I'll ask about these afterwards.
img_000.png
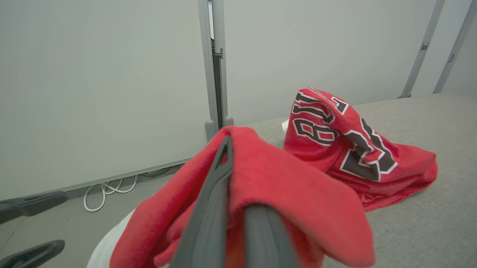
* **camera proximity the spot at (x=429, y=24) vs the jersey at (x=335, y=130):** The jersey at (x=335, y=130).
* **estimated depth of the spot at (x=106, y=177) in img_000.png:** 68.7 centimetres.
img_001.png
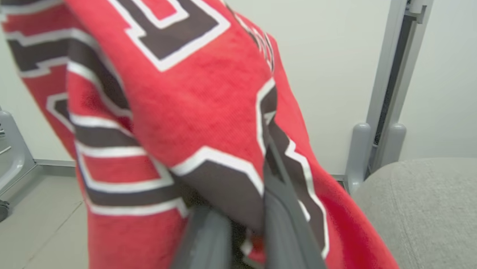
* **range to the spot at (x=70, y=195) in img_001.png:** 83.1 centimetres.
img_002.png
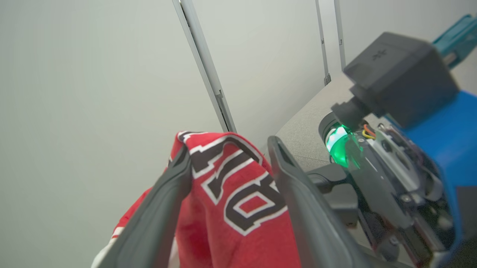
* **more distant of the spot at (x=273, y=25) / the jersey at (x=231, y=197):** The spot at (x=273, y=25).
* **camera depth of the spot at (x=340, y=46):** 139.0 centimetres.
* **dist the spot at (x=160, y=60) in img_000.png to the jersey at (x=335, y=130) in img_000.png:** 55.4 centimetres.
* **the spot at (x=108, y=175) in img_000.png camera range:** 68.5 centimetres.
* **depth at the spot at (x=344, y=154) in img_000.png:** 21.3 centimetres.
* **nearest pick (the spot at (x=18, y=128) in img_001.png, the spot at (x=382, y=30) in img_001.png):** The spot at (x=382, y=30) in img_001.png.
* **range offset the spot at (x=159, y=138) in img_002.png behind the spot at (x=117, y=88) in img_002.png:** 9.4 centimetres.
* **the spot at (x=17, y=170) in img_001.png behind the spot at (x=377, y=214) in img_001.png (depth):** 48.3 centimetres.
